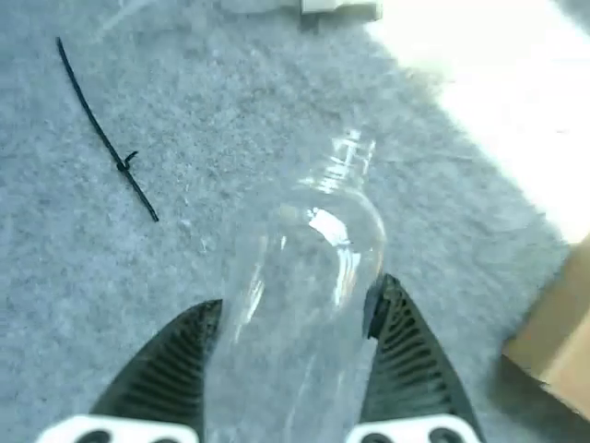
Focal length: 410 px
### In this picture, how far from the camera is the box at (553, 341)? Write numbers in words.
Eighteen centimetres.

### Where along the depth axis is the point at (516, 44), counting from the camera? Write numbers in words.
Twenty-one centimetres.

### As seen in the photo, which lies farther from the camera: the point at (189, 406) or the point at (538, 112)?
The point at (538, 112).

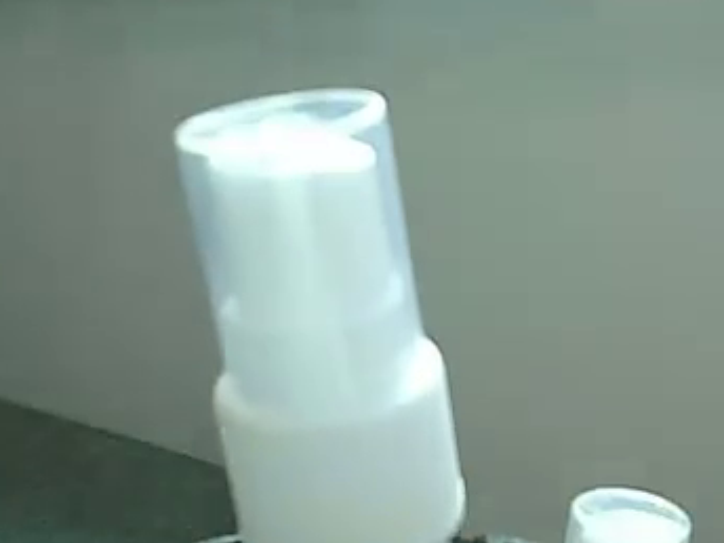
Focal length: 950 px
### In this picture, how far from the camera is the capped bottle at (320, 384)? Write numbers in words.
Nine centimetres.

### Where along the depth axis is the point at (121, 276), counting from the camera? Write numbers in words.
Fifty centimetres.

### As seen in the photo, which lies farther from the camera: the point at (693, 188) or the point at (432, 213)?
The point at (432, 213).

